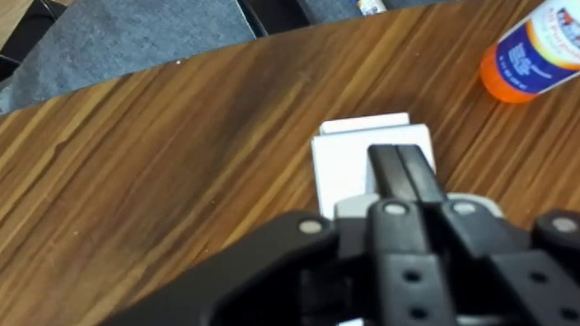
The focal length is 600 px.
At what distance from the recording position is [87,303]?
223mm

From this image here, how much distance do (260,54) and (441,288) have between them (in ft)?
0.53

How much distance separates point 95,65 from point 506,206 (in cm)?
61.5

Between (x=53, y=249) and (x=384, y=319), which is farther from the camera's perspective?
(x=53, y=249)

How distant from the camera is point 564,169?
23.7 centimetres

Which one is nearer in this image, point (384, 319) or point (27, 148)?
point (384, 319)

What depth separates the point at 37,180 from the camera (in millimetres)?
228

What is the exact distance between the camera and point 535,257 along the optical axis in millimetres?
104

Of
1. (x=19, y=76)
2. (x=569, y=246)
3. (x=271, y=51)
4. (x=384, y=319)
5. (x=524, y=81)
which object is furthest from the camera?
(x=19, y=76)

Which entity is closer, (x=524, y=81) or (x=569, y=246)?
(x=569, y=246)

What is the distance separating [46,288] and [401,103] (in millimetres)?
151

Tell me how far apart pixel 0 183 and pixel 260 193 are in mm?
98

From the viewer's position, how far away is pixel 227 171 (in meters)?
0.23

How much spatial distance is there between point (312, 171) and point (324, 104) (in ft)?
0.09

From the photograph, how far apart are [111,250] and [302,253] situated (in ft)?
0.43

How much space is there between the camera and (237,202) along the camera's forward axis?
230 mm

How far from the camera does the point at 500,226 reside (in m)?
0.12

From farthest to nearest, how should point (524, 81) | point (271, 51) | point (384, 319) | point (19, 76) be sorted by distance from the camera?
point (19, 76) → point (271, 51) → point (524, 81) → point (384, 319)

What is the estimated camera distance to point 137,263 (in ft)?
0.74

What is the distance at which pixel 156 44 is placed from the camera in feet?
2.37

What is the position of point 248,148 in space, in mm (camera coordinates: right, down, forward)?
(-16, -6, 233)

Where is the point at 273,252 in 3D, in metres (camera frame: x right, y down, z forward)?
(-0.003, 0.016, 0.112)

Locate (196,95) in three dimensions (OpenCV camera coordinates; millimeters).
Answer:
(-37, -27, 236)
